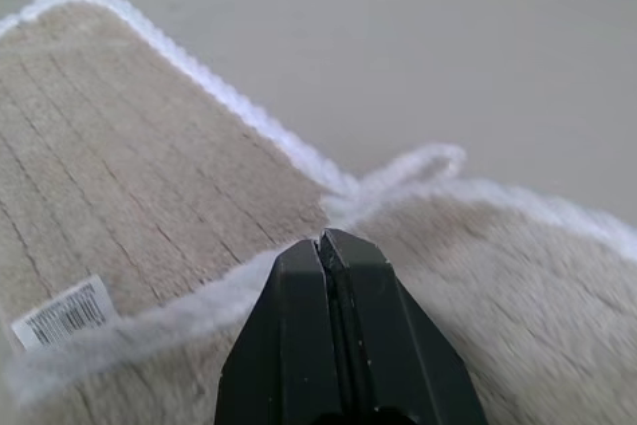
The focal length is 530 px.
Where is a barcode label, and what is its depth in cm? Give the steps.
Pixel: (63, 310)
Edge pixels: (21, 342), (107, 294)
Apparent span = sqrt((107 - 21)^2 + (342 - 294)^2) = 98 px
True span ≈ 2.1 cm
Depth = focal length * true span / apparent span = 530 * 2.1 / 98 = 11.4 cm
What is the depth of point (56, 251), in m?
0.13
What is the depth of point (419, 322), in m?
0.07
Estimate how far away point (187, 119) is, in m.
0.19
